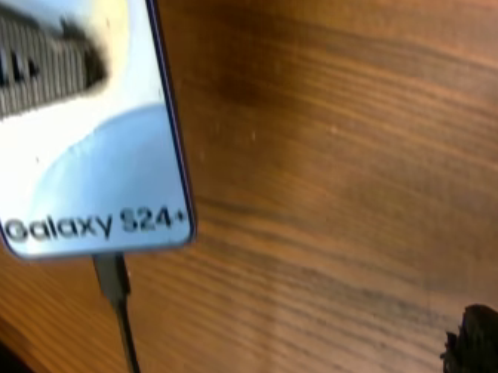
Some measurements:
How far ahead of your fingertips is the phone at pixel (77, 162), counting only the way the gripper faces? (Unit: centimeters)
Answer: 7.0 cm
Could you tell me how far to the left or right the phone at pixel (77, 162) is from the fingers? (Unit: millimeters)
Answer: left 49 mm
